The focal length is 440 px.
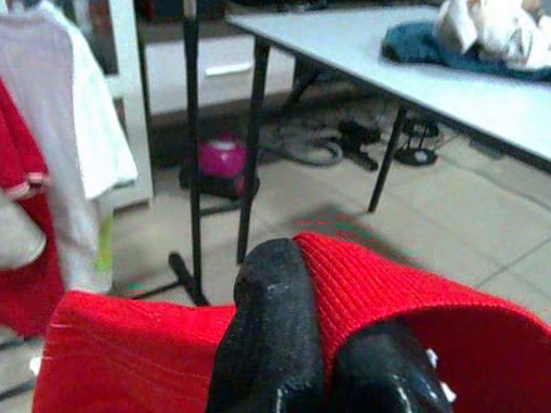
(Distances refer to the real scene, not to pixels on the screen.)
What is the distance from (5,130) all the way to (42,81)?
115mm

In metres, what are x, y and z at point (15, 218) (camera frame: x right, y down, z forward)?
(-0.377, 0.018, 0.633)

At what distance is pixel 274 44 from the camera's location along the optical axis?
0.831 m

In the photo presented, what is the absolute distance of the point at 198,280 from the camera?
1135 mm

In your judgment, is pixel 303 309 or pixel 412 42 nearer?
pixel 303 309

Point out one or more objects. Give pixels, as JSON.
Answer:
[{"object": "red cloth", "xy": [136, 388]}]

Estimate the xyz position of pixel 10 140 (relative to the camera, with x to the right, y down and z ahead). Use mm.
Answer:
(-334, -83, 552)

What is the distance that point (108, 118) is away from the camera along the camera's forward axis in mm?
645

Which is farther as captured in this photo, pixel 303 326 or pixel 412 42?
pixel 412 42

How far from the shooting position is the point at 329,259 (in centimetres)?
7.7

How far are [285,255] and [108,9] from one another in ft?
3.906

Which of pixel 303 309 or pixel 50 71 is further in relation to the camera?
pixel 50 71

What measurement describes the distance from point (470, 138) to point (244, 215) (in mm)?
703

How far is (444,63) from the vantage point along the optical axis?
30.13 inches

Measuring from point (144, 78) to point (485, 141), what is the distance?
97.0 centimetres

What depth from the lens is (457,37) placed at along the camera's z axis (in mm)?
740

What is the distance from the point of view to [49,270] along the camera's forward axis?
718 mm

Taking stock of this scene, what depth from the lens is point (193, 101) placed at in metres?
0.856
